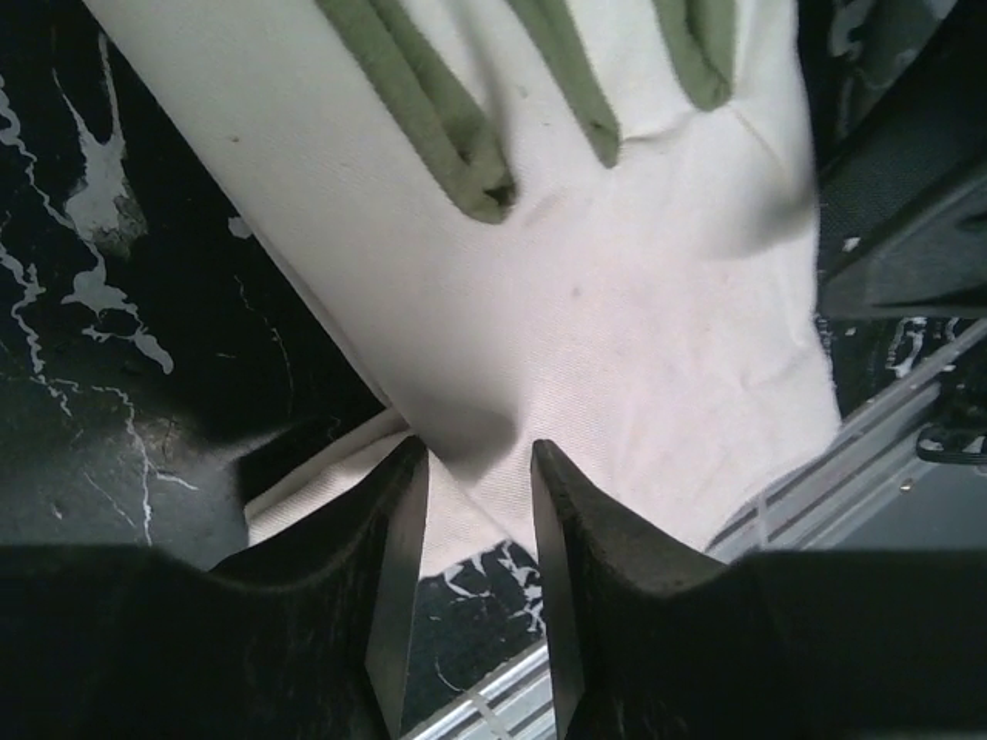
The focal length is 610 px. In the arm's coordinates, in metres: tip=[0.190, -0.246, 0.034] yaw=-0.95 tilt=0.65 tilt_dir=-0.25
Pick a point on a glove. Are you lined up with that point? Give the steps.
Glove: at (540, 208)
Where the gripper would land if it went straight down: (448, 420)
Offset right in the picture ≈ 0.026 m
Offset up in the picture ≈ 0.053 m
Picture right, in the arm's axes = (cos(yaw), sin(yaw)) = (cos(-0.95), sin(-0.95)) = (0.582, -0.813)
Picture up, in the arm's axes = (-sin(yaw), cos(yaw)) = (0.813, 0.582)
Move = offset right × picture right + offset up × picture up = 0.026 × (0.582, -0.813) + 0.053 × (0.813, 0.582) = (0.058, 0.010) m
Goal = tip + move = (0.190, -0.246) + (0.058, 0.010) = (0.248, -0.236) m
Length of the move = √(0.058² + 0.010²) = 0.059 m
Lined up (within 0.02 m)? 0.059 ≥ 0.02, so no
